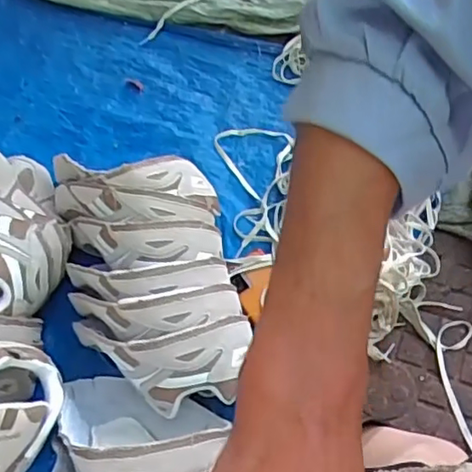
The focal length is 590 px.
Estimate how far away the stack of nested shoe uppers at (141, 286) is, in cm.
73.7
